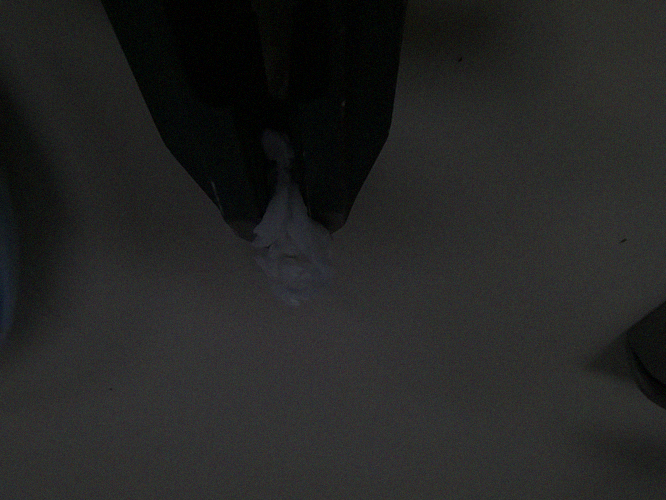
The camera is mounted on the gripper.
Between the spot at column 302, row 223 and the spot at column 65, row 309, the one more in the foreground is the spot at column 302, row 223.
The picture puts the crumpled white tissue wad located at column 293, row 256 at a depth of 8 cm.
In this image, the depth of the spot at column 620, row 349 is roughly 14 cm.
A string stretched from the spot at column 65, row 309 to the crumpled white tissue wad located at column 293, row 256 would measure 8 cm.
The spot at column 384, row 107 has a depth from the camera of 6 cm.
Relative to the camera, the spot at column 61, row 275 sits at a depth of 11 cm.
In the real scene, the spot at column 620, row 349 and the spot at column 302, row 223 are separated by 13 cm, point to point.
